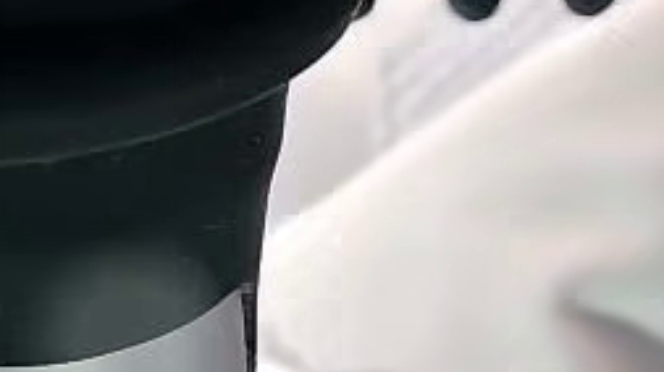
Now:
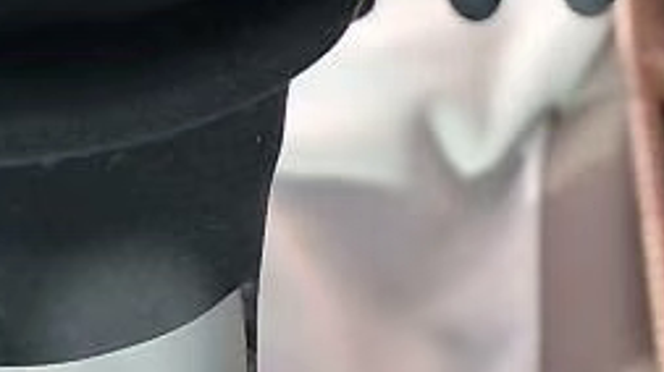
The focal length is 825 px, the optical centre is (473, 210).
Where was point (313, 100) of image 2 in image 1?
[598, 224]
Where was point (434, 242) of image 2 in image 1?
out of view
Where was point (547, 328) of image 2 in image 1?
out of view
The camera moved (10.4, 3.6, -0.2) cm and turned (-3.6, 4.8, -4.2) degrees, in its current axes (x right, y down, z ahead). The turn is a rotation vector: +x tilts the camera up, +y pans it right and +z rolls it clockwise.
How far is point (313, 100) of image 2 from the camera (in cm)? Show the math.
Match in image 1: (598, 224)
Lens distortion: small
With the camera's turn undone = (598, 224) rotated by (3.6, -4.8, 4.2) degrees = (529, 179)
Shift in x = 529 - 313 = 216 px
Pixels from centre = 529 - 473 = 56 px
Depth = (focal length · move right - pixels from centre · move ahead) / shift = (825 · 10.4 - 56 · (-0.2)) / 216 = (8580 - (-11.2)) / 216 = 8591.2 / 216 = 39.8 cm
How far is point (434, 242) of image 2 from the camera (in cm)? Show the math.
Match in image 1: out of view, so can't triangulate
Estimated depth ≈ 40.8 cm
